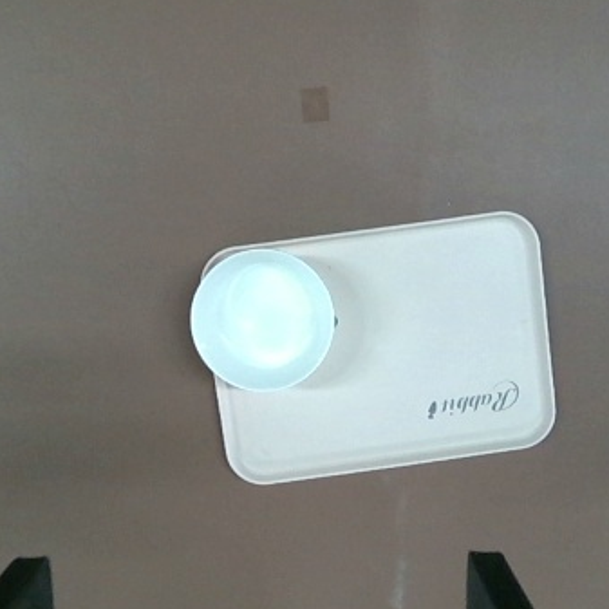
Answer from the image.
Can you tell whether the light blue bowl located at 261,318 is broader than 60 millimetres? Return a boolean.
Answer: True
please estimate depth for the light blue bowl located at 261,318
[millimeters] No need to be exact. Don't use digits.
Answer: Six hundred eighteen millimetres
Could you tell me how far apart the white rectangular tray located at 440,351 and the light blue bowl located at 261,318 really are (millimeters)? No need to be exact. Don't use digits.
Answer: One hundred sixty-seven millimetres
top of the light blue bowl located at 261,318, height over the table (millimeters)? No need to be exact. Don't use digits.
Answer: Thirty-nine millimetres
